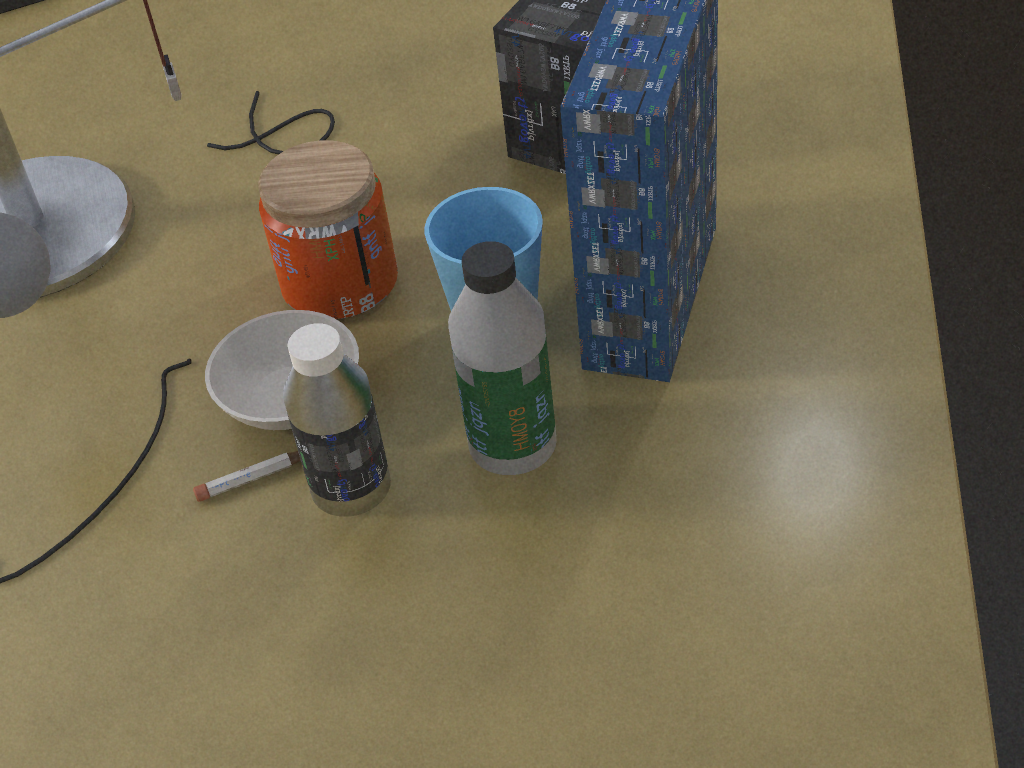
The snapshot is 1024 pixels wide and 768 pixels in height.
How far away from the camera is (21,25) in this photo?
1.380 m

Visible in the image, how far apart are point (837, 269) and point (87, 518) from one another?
528 mm

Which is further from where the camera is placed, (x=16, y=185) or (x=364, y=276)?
(x=16, y=185)

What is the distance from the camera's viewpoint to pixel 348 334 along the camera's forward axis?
102.2cm

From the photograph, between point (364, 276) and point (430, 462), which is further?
point (364, 276)

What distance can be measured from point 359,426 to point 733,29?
55.8cm

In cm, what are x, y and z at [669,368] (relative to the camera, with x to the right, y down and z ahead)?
(10.2, -1.0, 100.1)

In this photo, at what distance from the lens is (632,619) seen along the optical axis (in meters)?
0.887

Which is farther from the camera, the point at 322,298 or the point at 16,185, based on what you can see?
the point at 16,185

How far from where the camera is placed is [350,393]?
2.938 feet

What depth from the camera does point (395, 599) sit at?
91.2cm

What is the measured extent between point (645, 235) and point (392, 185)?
313mm

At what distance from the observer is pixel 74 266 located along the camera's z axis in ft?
3.689

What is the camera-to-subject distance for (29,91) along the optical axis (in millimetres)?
1308

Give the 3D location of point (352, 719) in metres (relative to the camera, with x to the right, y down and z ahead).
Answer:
(-0.089, 0.186, 0.858)

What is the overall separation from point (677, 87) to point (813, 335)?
0.745 feet

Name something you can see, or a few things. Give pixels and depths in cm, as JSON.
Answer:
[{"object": "pencil", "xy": [245, 475], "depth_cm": 97.8}]

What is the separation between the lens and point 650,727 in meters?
0.838
